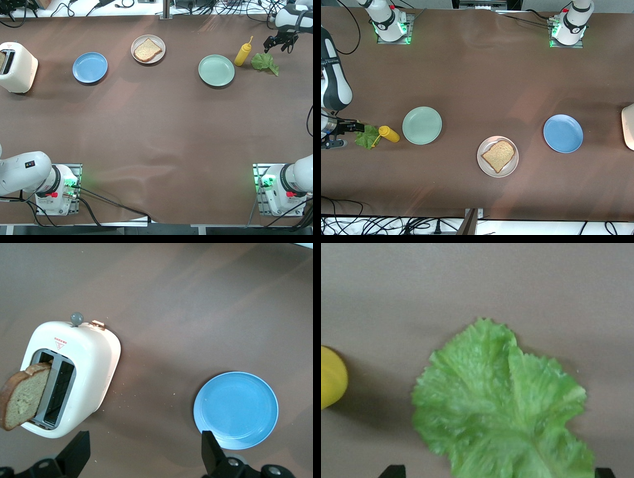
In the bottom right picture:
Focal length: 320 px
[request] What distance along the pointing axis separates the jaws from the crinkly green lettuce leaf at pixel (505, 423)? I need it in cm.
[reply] Along the gripper's pointing direction, the crinkly green lettuce leaf at pixel (505, 423) lies ahead of the fingertips by 7.2 cm.
